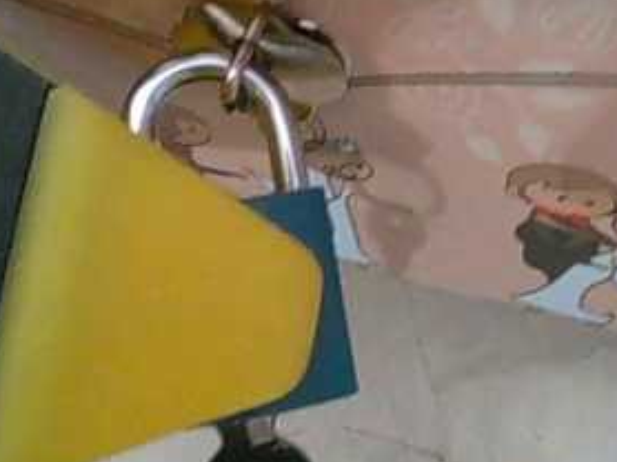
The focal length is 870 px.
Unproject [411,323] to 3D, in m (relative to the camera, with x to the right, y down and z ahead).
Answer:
(0.026, 0.023, 0.221)

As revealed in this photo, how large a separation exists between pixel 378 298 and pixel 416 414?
0.098ft

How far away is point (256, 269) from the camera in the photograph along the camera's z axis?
0.284 feet

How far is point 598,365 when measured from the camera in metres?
0.212

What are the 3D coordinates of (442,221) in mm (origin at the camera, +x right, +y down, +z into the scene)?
(20, -2, 129)

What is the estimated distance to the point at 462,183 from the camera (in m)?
0.120

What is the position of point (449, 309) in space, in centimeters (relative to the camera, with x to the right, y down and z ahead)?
(3.5, 2.0, 22.0)

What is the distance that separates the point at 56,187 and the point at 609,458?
175mm

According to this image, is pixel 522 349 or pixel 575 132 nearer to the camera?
pixel 575 132

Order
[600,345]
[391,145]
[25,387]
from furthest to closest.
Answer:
1. [600,345]
2. [391,145]
3. [25,387]

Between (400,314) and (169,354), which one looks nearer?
(169,354)

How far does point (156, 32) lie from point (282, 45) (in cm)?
2.4

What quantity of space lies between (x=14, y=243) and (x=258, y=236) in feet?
0.081

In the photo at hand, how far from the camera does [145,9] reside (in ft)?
0.371

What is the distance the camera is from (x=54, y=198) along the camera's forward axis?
0.070m

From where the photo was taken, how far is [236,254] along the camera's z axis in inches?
3.30

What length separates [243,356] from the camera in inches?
3.43

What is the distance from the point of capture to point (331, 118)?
118 mm

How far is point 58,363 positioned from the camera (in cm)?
7.0

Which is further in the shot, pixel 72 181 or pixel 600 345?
pixel 600 345

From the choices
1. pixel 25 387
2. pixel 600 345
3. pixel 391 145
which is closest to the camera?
pixel 25 387

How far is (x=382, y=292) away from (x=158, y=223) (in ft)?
0.500
